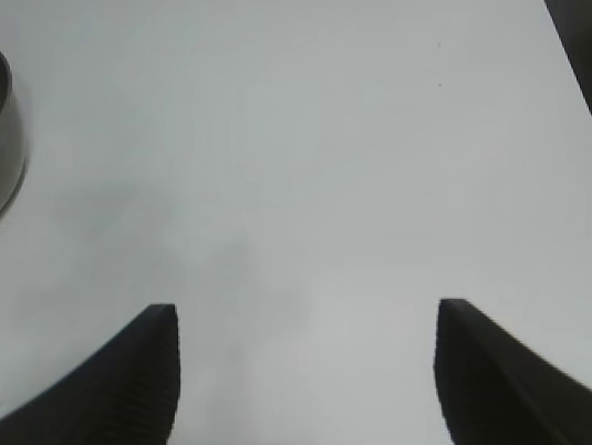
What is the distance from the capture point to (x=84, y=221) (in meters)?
0.431

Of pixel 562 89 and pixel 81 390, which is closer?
pixel 81 390

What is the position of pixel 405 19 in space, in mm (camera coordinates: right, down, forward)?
(112, -208, 575)

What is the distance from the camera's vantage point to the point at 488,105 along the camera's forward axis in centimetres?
49.6

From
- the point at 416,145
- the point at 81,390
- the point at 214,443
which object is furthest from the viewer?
the point at 416,145

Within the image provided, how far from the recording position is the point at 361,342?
1.203 feet

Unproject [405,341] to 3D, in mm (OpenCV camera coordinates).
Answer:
(70, 76, 367)

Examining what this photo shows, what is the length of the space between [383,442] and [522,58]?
383 millimetres

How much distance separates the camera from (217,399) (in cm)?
34.6

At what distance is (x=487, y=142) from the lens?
470mm

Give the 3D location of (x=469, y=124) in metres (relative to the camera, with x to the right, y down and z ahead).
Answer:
(0.149, -0.084, 0.484)

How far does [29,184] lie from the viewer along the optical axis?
454mm

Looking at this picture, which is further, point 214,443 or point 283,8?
point 283,8

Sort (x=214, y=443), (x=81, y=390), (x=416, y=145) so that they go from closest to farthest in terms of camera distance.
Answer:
1. (x=81, y=390)
2. (x=214, y=443)
3. (x=416, y=145)

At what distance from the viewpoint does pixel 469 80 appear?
0.516 m

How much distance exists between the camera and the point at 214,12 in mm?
598

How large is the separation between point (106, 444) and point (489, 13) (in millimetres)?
595

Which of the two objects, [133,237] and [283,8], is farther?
[283,8]

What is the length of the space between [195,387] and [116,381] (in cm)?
27.4

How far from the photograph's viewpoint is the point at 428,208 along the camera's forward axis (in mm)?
431

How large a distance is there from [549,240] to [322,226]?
162 millimetres

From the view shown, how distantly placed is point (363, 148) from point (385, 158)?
21mm
